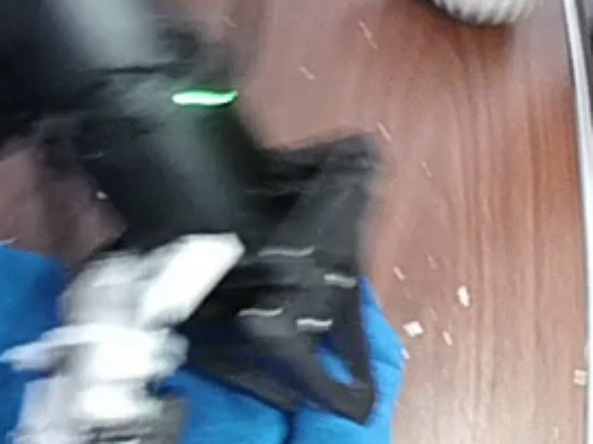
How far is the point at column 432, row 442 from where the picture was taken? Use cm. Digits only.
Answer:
29.5
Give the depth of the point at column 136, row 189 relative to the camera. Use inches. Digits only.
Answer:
8.0
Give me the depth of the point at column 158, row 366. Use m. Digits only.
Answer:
0.192
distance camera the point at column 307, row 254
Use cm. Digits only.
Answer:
20.2
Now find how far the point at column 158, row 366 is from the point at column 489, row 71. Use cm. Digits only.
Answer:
32.9
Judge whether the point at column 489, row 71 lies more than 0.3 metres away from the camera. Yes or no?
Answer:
yes
